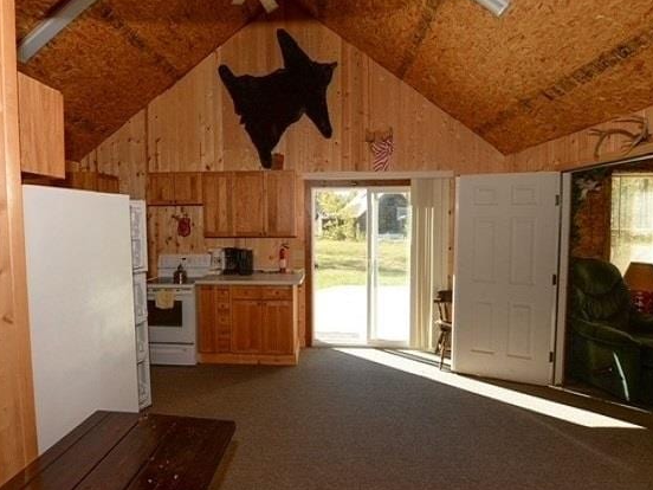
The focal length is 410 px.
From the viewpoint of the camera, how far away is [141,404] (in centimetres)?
346

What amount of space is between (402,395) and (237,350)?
1857 millimetres

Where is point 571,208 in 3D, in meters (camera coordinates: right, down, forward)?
(2.39, -0.36, 4.13)

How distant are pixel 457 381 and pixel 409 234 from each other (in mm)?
1816

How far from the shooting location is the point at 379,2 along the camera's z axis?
371cm

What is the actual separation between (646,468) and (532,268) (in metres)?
1.85

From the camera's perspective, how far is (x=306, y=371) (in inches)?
176

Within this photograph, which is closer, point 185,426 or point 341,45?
point 185,426

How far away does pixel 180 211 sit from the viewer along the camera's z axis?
514 centimetres

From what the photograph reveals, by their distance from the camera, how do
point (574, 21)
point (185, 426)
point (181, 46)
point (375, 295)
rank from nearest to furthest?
point (185, 426), point (574, 21), point (181, 46), point (375, 295)

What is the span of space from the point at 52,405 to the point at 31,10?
285 centimetres

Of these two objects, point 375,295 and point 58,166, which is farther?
point 375,295

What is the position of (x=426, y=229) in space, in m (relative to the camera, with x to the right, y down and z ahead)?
(1.23, -0.20, 5.15)

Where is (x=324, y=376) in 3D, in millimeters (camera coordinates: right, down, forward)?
(-24, 1366, 4313)

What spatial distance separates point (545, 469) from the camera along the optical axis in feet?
9.06

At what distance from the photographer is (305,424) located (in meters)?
3.30

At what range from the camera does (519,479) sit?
2.65 metres

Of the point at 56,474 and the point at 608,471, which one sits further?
the point at 608,471

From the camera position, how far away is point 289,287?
177 inches

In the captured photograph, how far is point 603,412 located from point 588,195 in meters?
2.73

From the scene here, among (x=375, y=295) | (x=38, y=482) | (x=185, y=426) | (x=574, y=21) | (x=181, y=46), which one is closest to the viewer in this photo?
(x=38, y=482)

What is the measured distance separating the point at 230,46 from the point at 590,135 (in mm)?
4028

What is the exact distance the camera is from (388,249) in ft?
17.6
